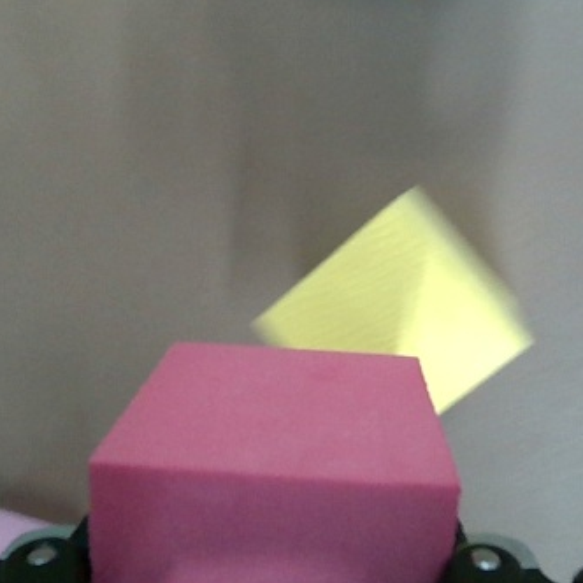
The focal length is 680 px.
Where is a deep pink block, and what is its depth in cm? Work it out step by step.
Location: (274, 489)
Edge pixels: (92, 508), (457, 508)
Span in pixels = 457 - 92 = 365 px
Real span ≈ 6.0 cm
Distance from the camera = focal length × real span / span in pixels = 680 × 6.0 / 365 = 11.2 cm
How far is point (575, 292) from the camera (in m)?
0.259
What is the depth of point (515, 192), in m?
0.258
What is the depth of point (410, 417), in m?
0.134
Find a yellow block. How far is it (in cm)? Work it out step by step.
Location: (408, 290)
Edge pixels: (334, 255), (459, 398)
Span in pixels = √((459 - 334)² + (398 - 255)²) = 190 px
Real span ≈ 5.8 cm
Distance from the camera = focal length × real span / span in pixels = 680 × 5.8 / 190 = 20.8 cm
